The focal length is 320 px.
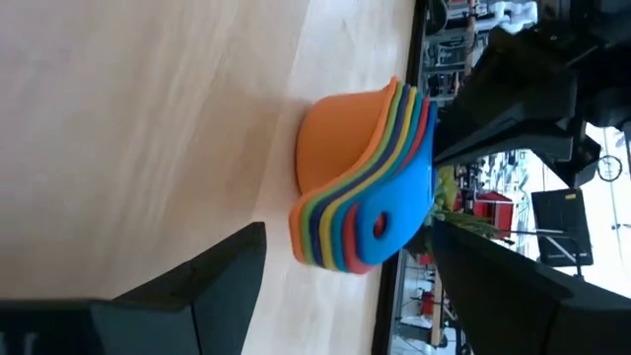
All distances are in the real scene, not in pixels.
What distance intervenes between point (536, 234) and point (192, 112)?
3861mm

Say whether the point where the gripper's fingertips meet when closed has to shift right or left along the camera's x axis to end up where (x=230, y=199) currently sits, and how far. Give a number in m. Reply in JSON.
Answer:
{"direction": "left", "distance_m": 0.046}

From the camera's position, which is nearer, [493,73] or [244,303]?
[244,303]

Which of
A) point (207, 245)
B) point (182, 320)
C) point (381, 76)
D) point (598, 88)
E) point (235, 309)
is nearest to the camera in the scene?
point (182, 320)

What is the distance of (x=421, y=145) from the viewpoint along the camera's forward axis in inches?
5.49

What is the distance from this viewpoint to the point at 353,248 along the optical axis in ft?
0.381

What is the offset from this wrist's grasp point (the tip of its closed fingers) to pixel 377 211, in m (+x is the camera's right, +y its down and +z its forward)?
(0.012, -0.006, 0.010)

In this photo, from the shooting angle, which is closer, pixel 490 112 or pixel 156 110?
pixel 156 110

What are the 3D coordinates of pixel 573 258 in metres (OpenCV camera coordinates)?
(2.394, 0.745, 2.940)

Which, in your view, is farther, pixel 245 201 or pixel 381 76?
pixel 381 76

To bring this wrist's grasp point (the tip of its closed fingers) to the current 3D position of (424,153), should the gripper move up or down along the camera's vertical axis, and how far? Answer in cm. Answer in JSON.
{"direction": "up", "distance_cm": 3.0}

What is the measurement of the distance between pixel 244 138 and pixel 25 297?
0.280 ft

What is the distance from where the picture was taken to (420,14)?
526 millimetres

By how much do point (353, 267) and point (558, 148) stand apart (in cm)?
15.3

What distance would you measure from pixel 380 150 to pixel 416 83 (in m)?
0.389

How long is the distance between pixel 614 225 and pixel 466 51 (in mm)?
2186

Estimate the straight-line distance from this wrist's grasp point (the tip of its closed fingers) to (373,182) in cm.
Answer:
2.4

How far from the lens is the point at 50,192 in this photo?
0.072 meters

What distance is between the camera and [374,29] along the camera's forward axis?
0.307 m

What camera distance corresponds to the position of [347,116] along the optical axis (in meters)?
0.162

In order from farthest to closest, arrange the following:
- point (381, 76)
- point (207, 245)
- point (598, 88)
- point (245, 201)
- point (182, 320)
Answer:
point (381, 76) > point (598, 88) > point (245, 201) > point (207, 245) > point (182, 320)

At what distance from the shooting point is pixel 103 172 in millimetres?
82

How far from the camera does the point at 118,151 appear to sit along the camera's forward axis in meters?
0.086

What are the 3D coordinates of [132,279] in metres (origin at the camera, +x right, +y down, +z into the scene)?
(-0.053, 0.029, 0.091)

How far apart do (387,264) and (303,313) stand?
22.8 cm

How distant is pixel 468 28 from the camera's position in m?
2.980

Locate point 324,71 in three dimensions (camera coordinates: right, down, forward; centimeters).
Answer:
(0.5, -7.0, 20.7)
